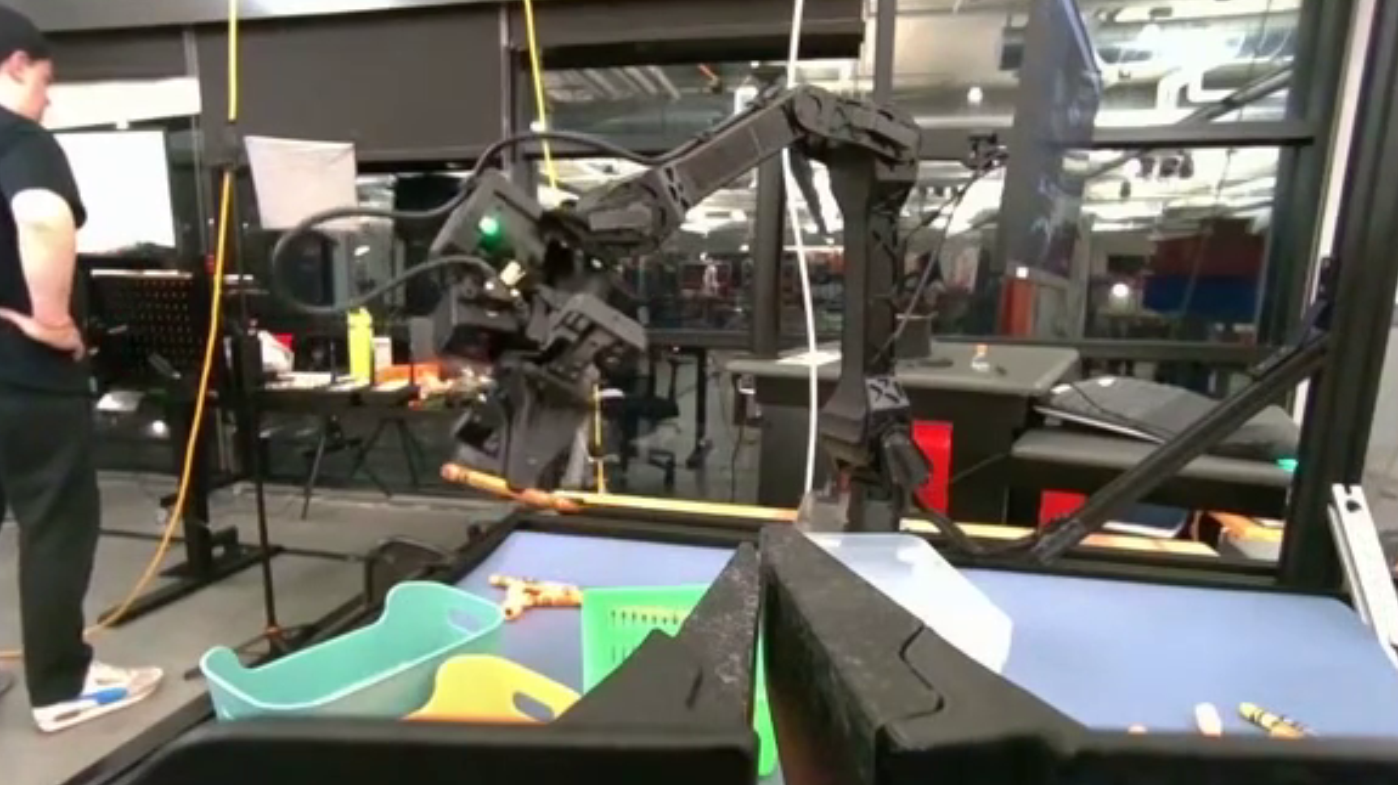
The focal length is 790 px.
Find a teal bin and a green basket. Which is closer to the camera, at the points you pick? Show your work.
Teal bin: at (373, 691), depth ~ 40.6 cm
Green basket: at (626, 613), depth ~ 52.8 cm
Compare the depths: 40.6 < 52.8
Answer: teal bin
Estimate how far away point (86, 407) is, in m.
1.780
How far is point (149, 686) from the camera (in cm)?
205.4
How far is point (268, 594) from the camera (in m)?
2.325
